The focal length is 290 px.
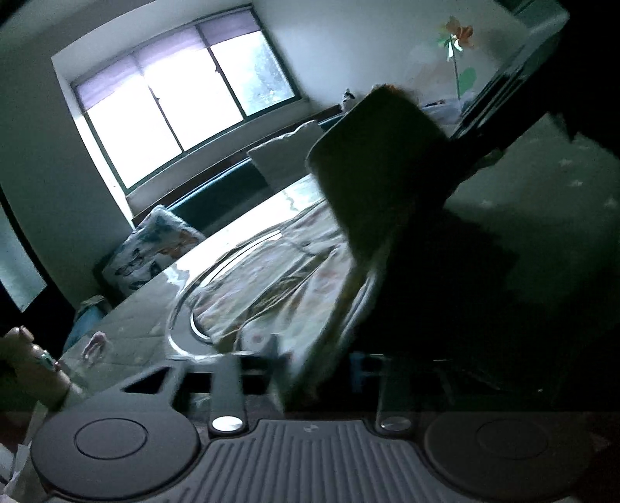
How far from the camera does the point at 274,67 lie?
99.71 inches

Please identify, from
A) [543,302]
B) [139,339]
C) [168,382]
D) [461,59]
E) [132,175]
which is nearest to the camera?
[168,382]

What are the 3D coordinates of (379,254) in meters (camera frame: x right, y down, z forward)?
(0.036, -0.009, 0.150)

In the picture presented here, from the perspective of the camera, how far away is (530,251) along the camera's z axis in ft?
0.61

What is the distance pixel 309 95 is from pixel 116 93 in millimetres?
1999

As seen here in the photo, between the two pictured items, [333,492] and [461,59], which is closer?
[333,492]

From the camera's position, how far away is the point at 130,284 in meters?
1.41

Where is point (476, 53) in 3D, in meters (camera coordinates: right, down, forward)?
(0.939, -1.246, 1.081)

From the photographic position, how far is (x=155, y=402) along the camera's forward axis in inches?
2.39

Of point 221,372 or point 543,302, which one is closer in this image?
point 221,372

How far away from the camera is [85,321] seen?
117.3 centimetres

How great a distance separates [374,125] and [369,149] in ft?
0.06

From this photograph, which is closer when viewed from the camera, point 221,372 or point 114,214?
point 221,372

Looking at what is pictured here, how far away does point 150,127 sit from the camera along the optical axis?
2.17 meters

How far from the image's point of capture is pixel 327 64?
2.12 m

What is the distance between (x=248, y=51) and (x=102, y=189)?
6.813 feet

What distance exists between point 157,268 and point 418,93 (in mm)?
2068

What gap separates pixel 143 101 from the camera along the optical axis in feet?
6.69

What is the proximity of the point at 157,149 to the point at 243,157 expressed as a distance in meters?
0.91

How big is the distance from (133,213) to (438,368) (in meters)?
2.74

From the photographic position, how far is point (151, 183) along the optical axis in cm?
222.3

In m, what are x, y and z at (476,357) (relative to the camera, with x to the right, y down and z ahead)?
(0.096, 0.051, 0.144)

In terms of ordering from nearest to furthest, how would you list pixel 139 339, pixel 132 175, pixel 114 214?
pixel 139 339
pixel 114 214
pixel 132 175
